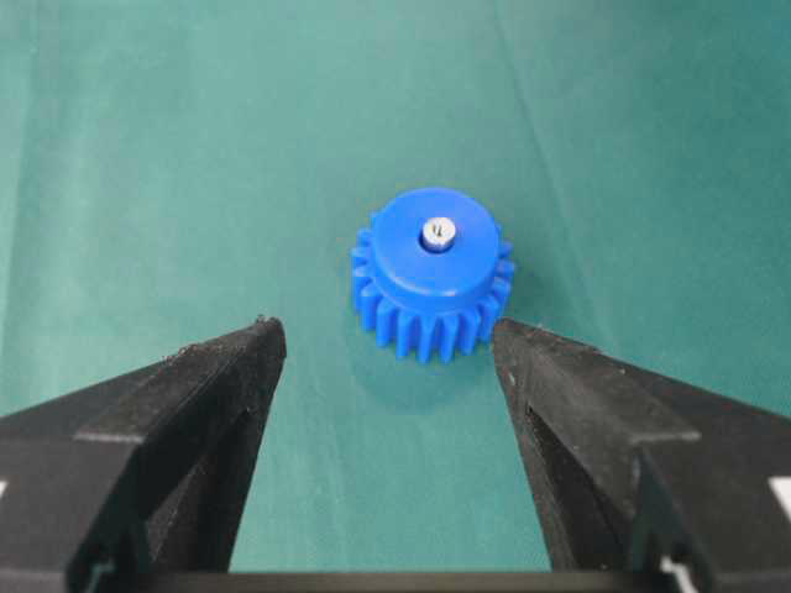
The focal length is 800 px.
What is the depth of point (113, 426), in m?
0.092
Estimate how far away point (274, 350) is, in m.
0.153
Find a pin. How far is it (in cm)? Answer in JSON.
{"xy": [439, 230], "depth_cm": 30.1}
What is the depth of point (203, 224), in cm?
35.7
